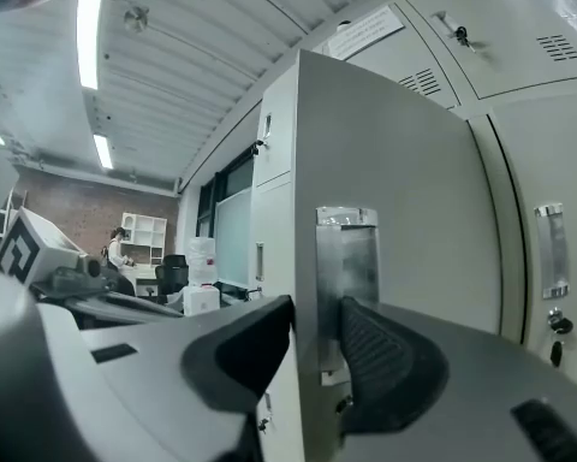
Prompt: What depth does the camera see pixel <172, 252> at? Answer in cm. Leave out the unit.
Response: 415.2

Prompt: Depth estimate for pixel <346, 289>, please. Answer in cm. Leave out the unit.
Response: 10.5

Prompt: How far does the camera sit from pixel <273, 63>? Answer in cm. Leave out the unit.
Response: 136.2

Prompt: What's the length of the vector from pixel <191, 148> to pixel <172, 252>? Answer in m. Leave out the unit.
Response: 2.537

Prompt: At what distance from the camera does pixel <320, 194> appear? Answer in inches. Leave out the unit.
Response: 4.3

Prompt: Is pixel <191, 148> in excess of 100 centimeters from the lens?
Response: Yes

